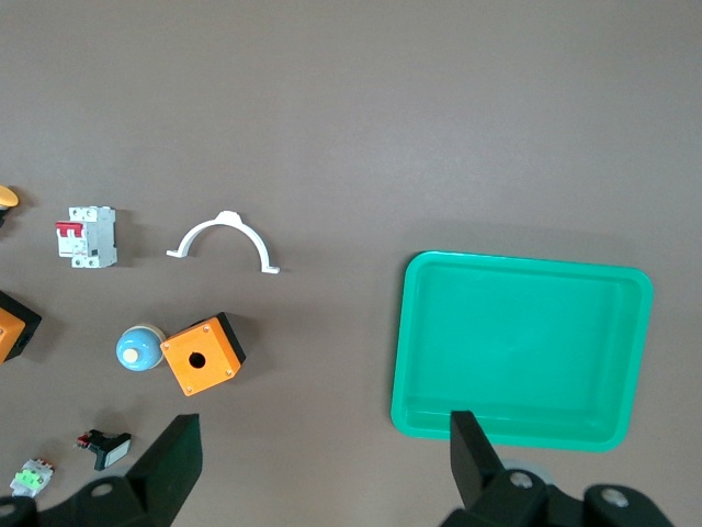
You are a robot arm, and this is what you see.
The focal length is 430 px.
Question: What horizontal-and-vertical displacement aligns the gripper with the white curved clamp near (230, 219)? Report lengths in centimetres.
Answer: 14.9 centimetres left; 7.4 centimetres up.

Question: Approach-axis distance from fingertips to the white curved clamp near (230, 219), please. Report lengths in centimetres.
Answer: 41.7 centimetres.

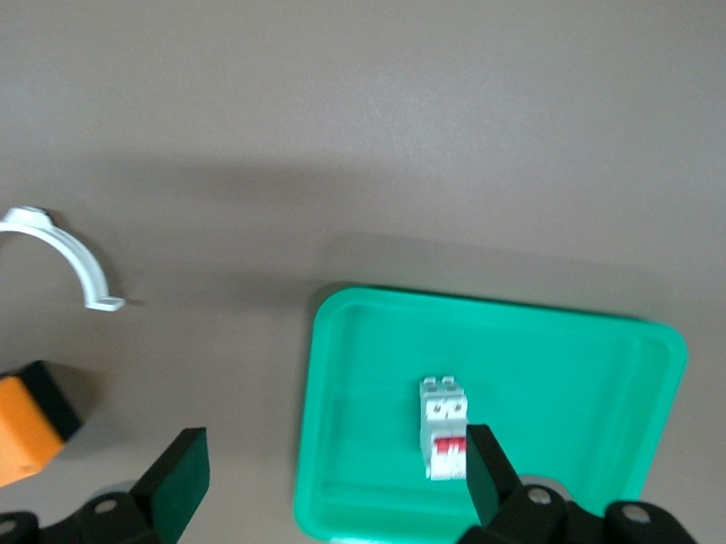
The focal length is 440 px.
Question: What horizontal-and-vertical displacement aligns the gripper with the white curved clamp near (26, 220)? Report lengths in centimetres.
Answer: 26.4 centimetres left; 8.1 centimetres up.

Question: Approach-axis distance from fingertips to the breaker near (445, 422), please. Report lengths in centimetres.
Answer: 19.6 centimetres.

